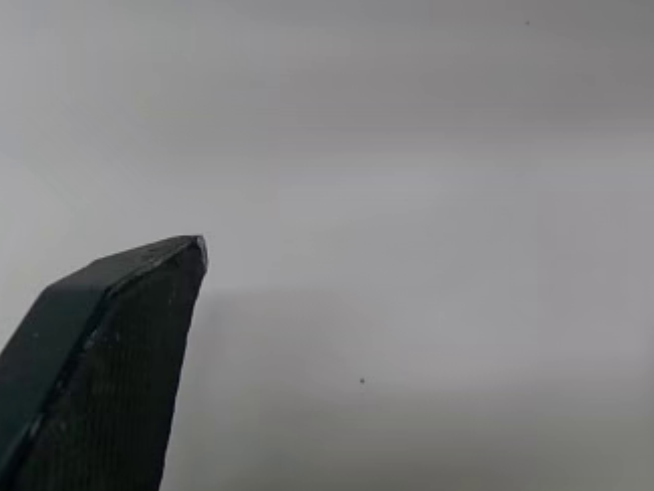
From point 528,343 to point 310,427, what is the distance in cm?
4.1

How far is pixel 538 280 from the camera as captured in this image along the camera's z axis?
137 millimetres

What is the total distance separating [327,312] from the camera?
12.5cm

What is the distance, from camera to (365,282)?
0.130 m

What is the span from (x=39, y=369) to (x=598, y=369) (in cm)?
9.1

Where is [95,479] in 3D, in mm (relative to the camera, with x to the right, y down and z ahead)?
(-20, 20, 73)

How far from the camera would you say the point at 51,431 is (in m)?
0.066

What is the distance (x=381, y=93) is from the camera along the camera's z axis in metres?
0.159

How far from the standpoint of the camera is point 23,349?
0.234ft

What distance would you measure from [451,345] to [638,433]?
0.104ft

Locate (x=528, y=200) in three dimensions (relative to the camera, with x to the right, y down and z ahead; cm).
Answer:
(3.8, -0.9, 14.8)

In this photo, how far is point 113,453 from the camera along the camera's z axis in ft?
0.251

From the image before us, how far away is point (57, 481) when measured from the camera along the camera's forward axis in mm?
67

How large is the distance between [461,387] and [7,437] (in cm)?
7.5

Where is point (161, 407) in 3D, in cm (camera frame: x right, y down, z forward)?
(-1.8, 1.7, 8.9)

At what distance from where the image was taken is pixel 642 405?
124mm
